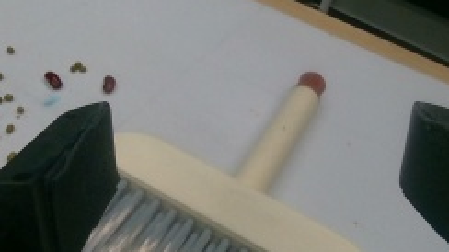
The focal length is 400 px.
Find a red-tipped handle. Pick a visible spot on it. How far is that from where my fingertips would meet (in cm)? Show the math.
Where the fingertips would meet: pixel (259, 137), depth ~ 11.2 cm
Red-tipped handle: pixel (289, 122), depth ~ 28.3 cm
Forward = object depth - fingertip depth = 28.3 - 11.2 = 17.1 cm
Right of the fingertips ~ 3.5 cm
Down from the fingertips ~ 0.0 cm
Straight-line distance = sqrt(forward**2 + right**2 + down**2) = sqrt(17.1**2 + 3.5**2 + 0.0**2) = 17.5 cm
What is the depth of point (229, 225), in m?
0.186
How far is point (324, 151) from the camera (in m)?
0.282
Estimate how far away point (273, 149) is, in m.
0.261
